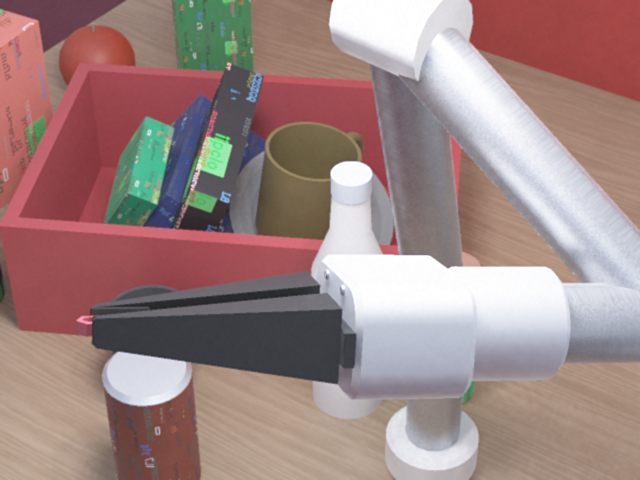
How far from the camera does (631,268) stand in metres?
0.703

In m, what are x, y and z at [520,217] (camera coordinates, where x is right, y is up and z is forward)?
(0.198, 0.022, 1.304)

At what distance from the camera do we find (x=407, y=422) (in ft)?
3.366

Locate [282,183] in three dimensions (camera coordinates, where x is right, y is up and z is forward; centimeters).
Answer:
(-3.2, 4.8, 112.5)

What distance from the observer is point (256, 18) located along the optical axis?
1609 mm

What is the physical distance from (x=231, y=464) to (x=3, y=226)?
0.907 feet

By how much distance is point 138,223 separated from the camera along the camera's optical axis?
1.176m

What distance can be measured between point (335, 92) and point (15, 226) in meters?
0.345

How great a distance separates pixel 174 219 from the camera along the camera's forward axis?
3.770ft

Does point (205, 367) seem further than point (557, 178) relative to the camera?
Yes

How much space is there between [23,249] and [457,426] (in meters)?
0.395

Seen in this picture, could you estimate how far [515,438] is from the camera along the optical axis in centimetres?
107.9

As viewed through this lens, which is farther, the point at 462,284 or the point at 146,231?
the point at 146,231

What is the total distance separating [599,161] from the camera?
1.377 m

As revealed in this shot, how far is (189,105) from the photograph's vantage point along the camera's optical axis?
1.304 m

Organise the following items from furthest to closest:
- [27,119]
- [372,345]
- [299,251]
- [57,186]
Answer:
[27,119], [57,186], [299,251], [372,345]

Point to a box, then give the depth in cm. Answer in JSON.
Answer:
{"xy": [140, 175], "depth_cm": 115.8}

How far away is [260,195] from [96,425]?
245 millimetres
